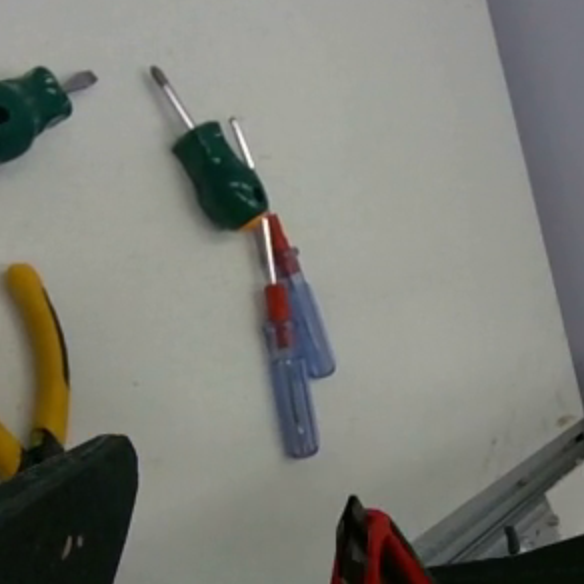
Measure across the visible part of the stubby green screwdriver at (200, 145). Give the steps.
True span ≈ 2.8 cm
Endpoints: (179, 161), (220, 130)
Span in pixels = √((220 − 179)² + (161 − 130)²) = 51 px
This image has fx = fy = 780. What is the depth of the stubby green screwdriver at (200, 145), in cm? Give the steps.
Depth = focal length × true span ÷ span in pixels = 780 × 2.8 ÷ 51 = 42.8 cm
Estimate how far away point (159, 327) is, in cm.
39.7
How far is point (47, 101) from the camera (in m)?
0.337
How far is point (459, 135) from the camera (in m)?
0.695
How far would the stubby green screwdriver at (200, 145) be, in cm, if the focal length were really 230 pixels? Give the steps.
Depth = focal length × true span ÷ span in pixels = 230 × 2.8 ÷ 51 = 12.6 cm
